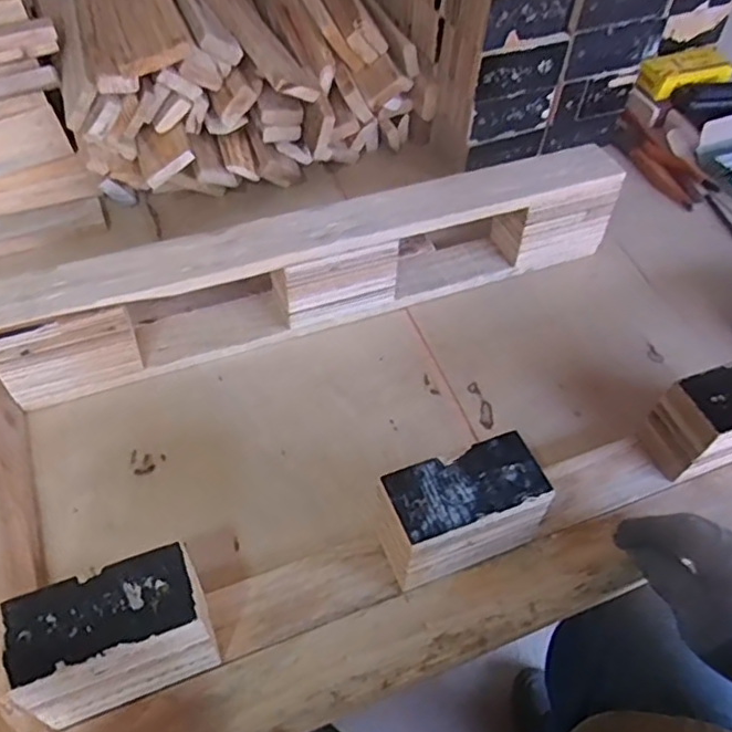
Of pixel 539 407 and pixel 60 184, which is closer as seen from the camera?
pixel 539 407

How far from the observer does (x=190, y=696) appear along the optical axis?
1.550 feet

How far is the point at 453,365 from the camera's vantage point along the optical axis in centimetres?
69.0

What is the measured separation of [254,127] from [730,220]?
23.78 inches

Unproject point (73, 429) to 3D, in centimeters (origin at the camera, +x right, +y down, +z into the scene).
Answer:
(-27.0, 5.9, 61.6)

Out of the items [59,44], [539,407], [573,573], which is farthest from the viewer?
[59,44]

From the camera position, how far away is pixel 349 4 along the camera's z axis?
2.505ft

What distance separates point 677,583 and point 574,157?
45.8 cm

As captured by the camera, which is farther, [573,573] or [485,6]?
[485,6]

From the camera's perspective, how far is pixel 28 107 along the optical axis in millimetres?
764

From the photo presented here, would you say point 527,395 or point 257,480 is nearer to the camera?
point 257,480

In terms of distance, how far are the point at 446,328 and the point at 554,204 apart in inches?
6.84

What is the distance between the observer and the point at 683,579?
46.7 cm

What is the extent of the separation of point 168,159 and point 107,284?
209 millimetres

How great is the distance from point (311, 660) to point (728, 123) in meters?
0.839

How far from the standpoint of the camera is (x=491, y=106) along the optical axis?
783mm

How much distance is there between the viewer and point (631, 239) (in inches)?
31.46

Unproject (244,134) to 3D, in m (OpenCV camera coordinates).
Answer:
(-0.146, -0.279, 0.814)

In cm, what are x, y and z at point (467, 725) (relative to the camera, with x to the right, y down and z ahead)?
(15.5, 55.3, 100.5)

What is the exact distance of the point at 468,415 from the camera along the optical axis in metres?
0.659

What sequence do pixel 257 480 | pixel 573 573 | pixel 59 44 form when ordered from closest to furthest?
1. pixel 573 573
2. pixel 257 480
3. pixel 59 44

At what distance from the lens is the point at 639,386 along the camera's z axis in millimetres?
689

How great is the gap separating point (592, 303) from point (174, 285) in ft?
1.493
